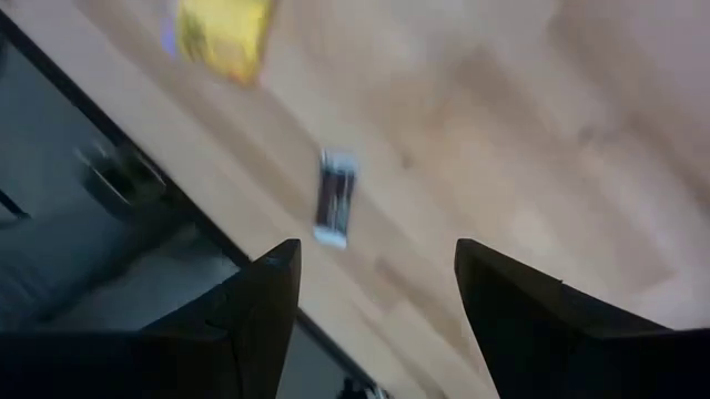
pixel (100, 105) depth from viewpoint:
0.338 m
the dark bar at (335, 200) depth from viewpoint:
0.302 m
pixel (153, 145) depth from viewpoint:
0.338 m
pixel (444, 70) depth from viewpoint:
0.244 m
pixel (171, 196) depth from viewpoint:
0.343 m
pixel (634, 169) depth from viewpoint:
0.235 m
